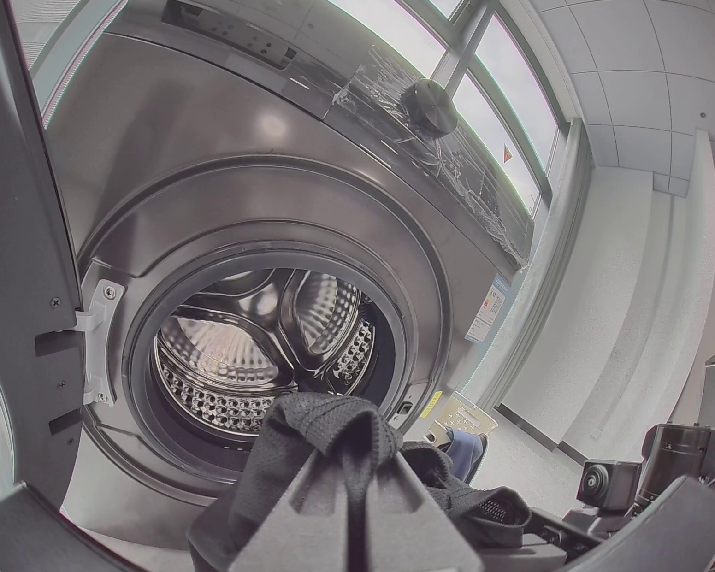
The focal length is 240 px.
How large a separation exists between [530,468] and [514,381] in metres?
0.89

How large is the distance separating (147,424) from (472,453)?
694 millimetres

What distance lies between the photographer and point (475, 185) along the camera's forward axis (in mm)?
253

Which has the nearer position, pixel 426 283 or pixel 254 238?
pixel 254 238

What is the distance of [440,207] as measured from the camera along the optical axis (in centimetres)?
24.4

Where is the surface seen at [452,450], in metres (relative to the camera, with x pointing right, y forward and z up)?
(0.243, 0.503, -0.412)

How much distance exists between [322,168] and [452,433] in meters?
0.64

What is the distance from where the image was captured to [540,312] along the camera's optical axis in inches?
67.57

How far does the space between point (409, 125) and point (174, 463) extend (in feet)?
1.46

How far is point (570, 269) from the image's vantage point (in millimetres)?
1739

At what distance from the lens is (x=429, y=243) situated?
25.6 cm

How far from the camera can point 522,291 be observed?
163.2 centimetres

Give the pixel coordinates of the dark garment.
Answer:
[314, 427]

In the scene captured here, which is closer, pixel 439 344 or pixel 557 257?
pixel 439 344

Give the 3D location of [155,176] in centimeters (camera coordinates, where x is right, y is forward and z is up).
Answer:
(-14.6, 13.2, 8.2)

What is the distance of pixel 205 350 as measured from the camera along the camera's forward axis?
0.44m

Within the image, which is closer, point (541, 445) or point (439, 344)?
point (439, 344)

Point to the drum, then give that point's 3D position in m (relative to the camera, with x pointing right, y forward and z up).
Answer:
(257, 350), at (-0.228, 0.507, -0.145)

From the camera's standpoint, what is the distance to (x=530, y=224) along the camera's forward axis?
347 mm
